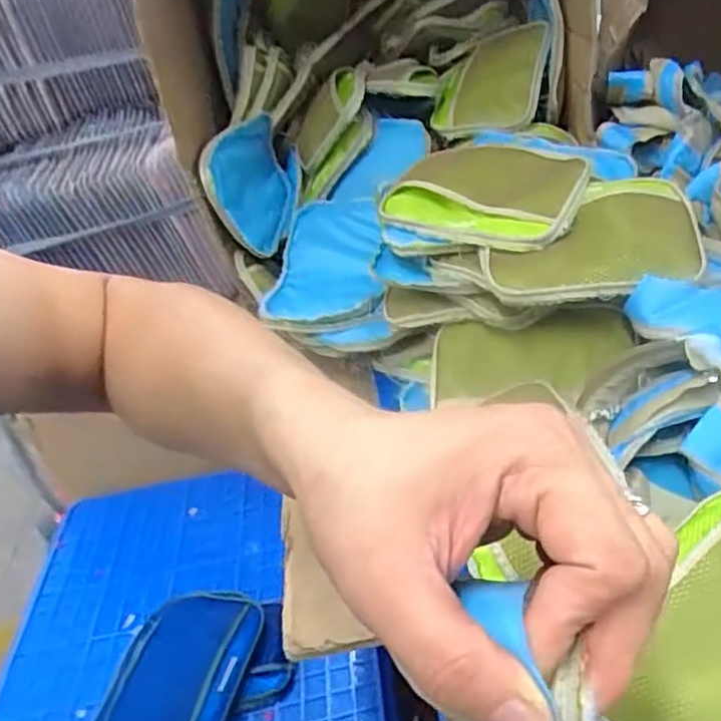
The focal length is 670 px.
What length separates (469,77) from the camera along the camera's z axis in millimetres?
837

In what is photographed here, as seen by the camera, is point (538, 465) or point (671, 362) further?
point (671, 362)

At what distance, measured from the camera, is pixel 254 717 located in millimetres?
798

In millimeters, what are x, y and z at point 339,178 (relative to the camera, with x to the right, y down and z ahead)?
(-18, -224, 846)

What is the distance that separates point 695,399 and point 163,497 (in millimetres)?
877

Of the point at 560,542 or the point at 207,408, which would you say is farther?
the point at 207,408

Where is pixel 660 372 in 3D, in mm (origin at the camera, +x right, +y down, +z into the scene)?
(257, 10, 533)

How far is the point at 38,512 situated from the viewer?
1562mm

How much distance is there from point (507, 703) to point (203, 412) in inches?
7.45

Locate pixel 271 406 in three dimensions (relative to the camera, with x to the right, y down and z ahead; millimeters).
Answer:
(-31, 17, 262)

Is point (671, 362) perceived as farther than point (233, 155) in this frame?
No

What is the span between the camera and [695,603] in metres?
0.39

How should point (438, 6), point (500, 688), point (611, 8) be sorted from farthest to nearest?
point (438, 6), point (611, 8), point (500, 688)

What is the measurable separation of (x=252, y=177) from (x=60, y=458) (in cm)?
59.1

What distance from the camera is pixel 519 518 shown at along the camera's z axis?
185mm

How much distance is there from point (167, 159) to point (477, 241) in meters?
0.55

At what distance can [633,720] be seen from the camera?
37.5 cm

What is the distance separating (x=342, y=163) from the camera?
0.84 m

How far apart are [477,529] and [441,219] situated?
479 mm

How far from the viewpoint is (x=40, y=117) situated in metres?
1.14

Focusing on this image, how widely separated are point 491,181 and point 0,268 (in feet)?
1.46

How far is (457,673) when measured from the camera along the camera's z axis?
0.17 metres

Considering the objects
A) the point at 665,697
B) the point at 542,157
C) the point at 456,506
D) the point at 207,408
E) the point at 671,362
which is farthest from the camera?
the point at 542,157
